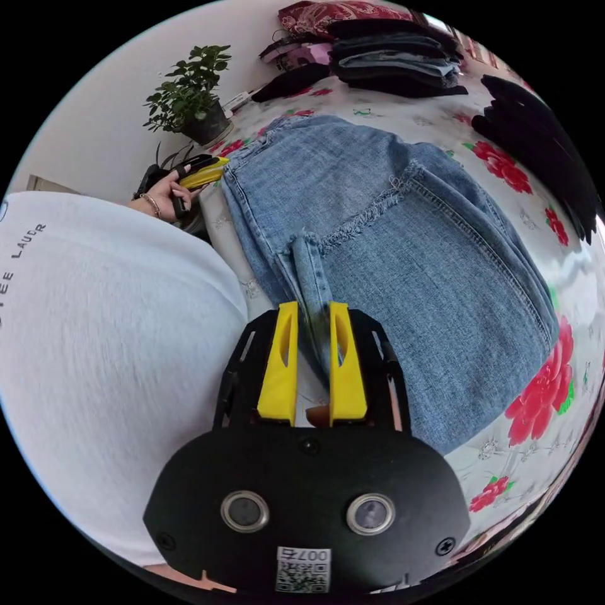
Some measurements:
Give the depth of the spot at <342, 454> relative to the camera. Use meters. The spot at <342, 454> sits 0.041 meters from the camera.
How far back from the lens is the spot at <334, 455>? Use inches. In camera coordinates, the spot at <334, 455> has a depth of 1.6 inches.
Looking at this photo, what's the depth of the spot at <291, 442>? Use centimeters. Looking through the camera, the spot at <291, 442> is about 4.5 centimeters away.
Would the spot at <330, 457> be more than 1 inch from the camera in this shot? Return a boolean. True
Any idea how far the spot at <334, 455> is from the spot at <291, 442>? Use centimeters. The distance separating the spot at <334, 455> and the spot at <291, 442> is roughly 1.4 centimeters.
